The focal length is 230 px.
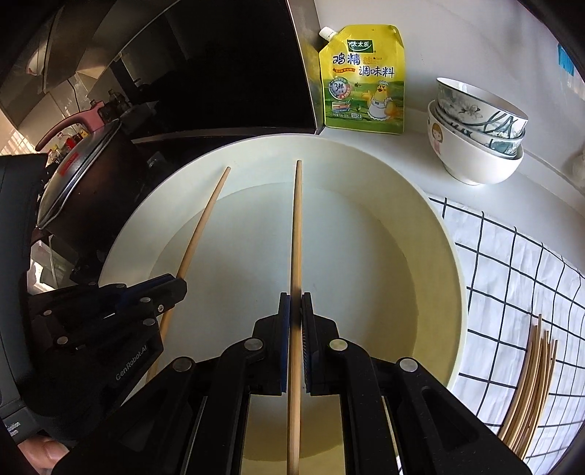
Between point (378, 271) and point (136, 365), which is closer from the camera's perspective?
point (136, 365)

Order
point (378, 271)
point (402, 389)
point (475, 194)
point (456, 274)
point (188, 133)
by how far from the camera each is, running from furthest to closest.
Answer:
point (188, 133), point (475, 194), point (378, 271), point (456, 274), point (402, 389)

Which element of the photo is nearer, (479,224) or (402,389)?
(402,389)

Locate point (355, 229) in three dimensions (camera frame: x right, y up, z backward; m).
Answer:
(0.053, 0.017, -0.189)

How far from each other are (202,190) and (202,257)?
75 mm

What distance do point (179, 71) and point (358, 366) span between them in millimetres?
479

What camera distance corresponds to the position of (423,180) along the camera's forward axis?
0.236 metres

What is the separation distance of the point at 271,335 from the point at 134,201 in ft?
0.862

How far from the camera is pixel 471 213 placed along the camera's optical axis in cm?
17.8

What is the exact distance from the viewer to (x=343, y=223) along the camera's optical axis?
0.194 m

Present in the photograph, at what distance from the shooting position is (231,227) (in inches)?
8.64

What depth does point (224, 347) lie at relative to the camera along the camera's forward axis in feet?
0.531

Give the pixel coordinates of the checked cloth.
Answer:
(512, 263)

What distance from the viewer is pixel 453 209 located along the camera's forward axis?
0.188 meters

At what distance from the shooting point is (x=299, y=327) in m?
0.104

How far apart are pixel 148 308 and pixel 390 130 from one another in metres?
0.358

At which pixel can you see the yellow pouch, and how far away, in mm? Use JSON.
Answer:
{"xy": [364, 79], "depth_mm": 241}

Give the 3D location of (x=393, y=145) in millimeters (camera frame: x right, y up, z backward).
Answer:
(143, 150, -276)

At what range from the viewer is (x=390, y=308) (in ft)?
0.498
